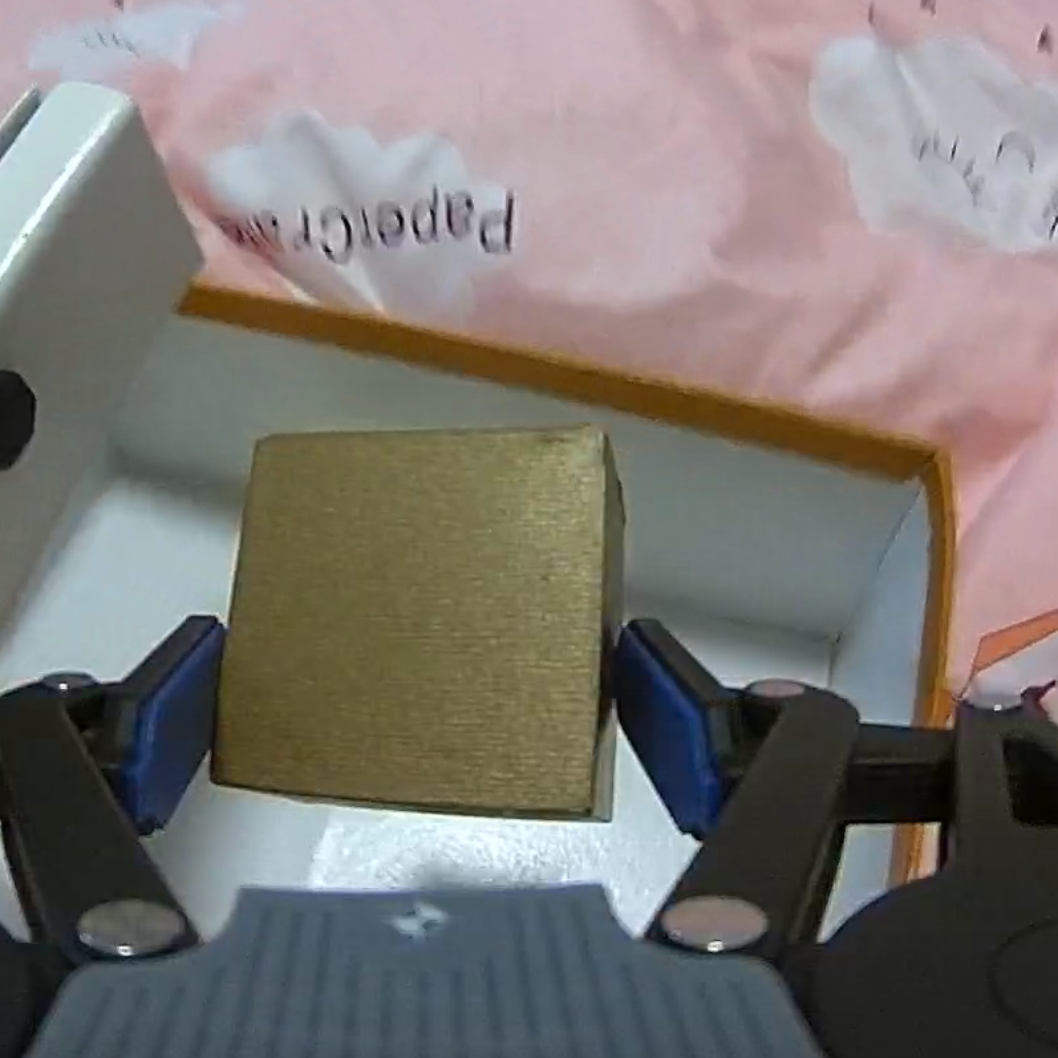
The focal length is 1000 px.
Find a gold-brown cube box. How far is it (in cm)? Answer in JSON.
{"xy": [424, 612], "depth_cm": 13.1}
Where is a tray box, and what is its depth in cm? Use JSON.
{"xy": [931, 572], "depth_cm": 22.6}
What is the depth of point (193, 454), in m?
0.350
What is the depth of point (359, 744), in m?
0.125
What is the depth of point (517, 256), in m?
0.395
